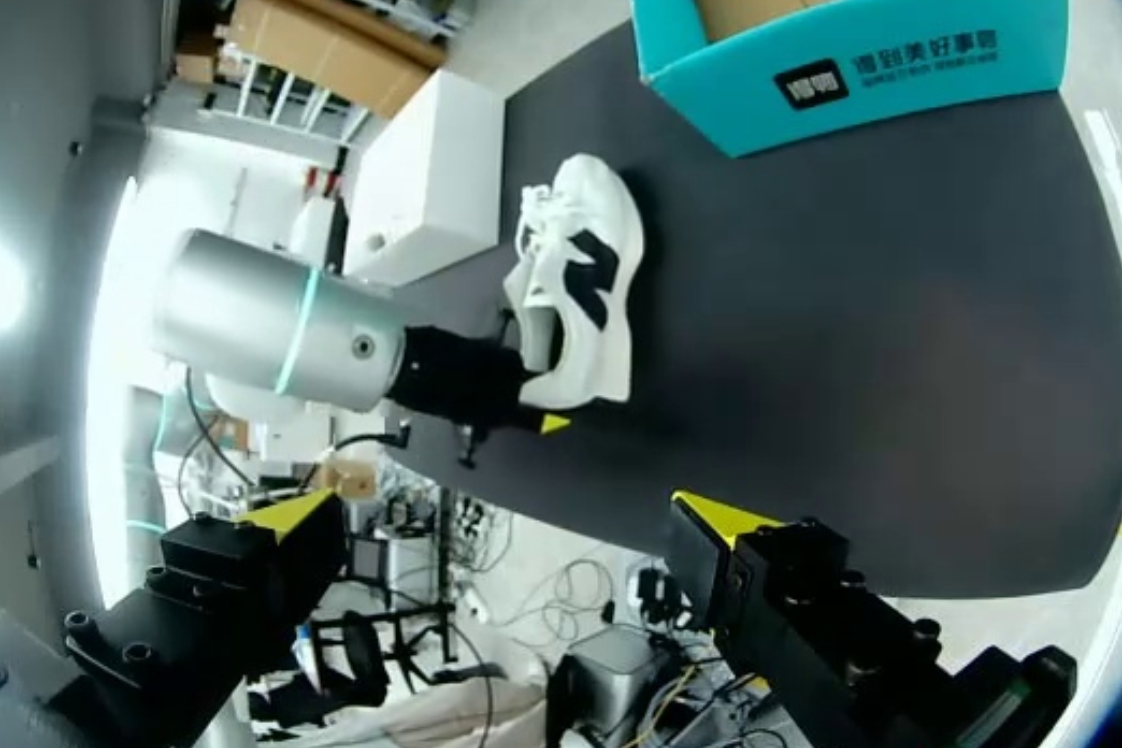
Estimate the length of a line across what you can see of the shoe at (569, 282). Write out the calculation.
Physical size ≈ 12.6 cm
Endpoints: (508, 276), (628, 288)
Size in the image = √((628 − 508)² + (288 − 276)²) = 121 px
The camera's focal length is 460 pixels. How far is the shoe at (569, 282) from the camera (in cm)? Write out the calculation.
Depth = focal length × physical size ÷ size in the image = 460 × 12.6 ÷ 121 = 47.9 cm
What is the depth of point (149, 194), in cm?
374.4
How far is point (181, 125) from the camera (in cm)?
384.5
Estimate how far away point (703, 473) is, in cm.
39.7
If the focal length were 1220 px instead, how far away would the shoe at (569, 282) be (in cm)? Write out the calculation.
Depth = focal length × physical size ÷ size in the image = 1220 × 12.6 ÷ 121 = 127.0 cm
